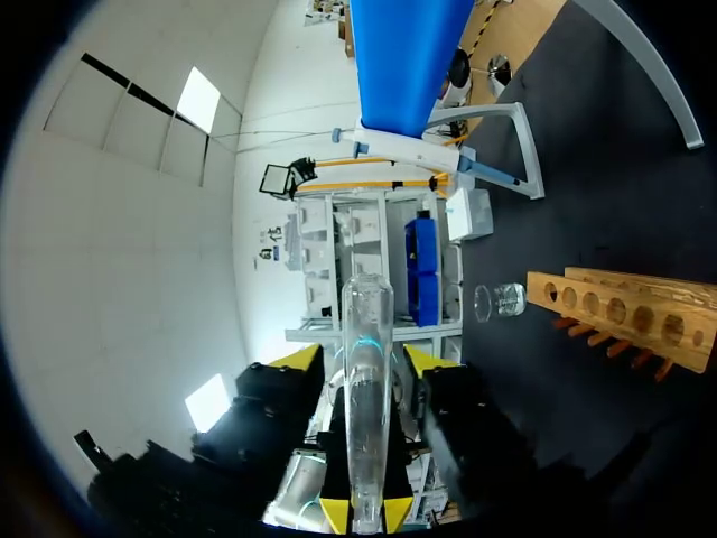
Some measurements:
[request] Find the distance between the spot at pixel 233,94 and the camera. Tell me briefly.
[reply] Estimated at 2.08 m.
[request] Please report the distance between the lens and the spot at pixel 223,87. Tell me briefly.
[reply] The camera is 1.85 m from the spot at pixel 223,87.
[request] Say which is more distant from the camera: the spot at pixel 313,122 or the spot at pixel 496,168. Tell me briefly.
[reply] Probably the spot at pixel 313,122.
